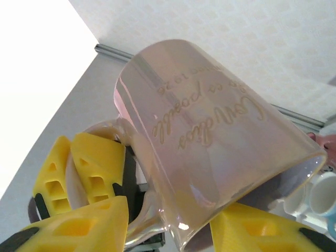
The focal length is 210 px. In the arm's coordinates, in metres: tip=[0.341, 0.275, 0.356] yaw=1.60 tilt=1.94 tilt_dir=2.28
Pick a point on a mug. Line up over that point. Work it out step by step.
Mug: at (210, 141)
Going straight down, the gripper lands at: (169, 207)
Offset right in the picture: about 0.025 m
Offset up in the picture: about -0.025 m (measured parallel to the ground, though from here the point appears above the landing spot)
Picture right, in the arm's axes = (cos(yaw), sin(yaw)) = (cos(1.60), sin(1.60)) = (-0.029, 1.000)
Picture up, in the arm's axes = (-sin(yaw), cos(yaw)) = (-1.000, -0.029)
Move = offset right * picture right + offset up * picture up = 0.025 * (-0.029, 1.000) + (-0.025) * (-1.000, -0.029) = (0.024, 0.026) m
Target = tip + move = (0.341, 0.275) + (0.024, 0.026) = (0.365, 0.301) m
Length of the move = sqrt(0.024^2 + 0.026^2) = 0.035 m
Lined up to begin with (within 0.02 m)? 0.035 >= 0.02, so no
